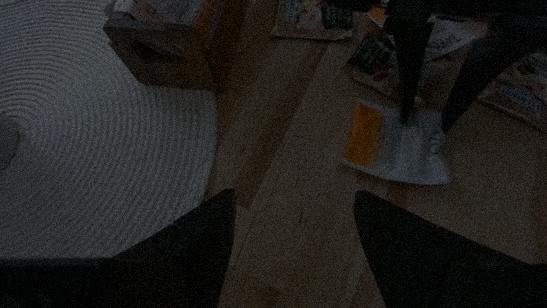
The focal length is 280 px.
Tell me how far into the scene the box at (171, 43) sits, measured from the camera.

Around 0.199 m.

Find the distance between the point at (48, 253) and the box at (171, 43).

Around 0.176 m.

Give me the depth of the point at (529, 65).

Around 0.230 m.

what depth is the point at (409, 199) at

Around 0.200 m.

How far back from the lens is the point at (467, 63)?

Around 0.198 m.

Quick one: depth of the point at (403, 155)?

Around 0.207 m.

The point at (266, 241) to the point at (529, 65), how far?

Around 0.261 m.

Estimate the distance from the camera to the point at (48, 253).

Around 0.197 m.

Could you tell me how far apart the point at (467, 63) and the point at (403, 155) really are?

Around 0.080 m.

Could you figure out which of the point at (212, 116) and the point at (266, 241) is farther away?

The point at (212, 116).

